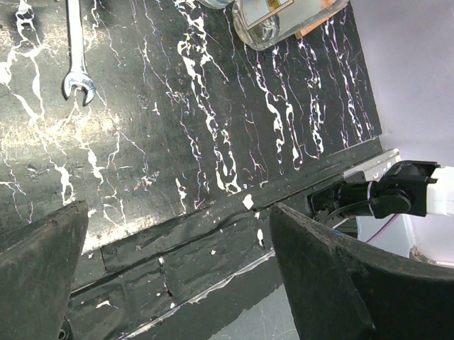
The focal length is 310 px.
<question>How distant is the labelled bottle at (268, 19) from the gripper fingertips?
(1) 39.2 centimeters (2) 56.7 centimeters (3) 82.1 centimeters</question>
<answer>1</answer>
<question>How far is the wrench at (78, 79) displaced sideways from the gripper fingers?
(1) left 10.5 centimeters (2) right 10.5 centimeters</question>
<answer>1</answer>
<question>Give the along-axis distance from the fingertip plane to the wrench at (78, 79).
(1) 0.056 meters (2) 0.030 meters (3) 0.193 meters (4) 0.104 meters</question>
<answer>3</answer>
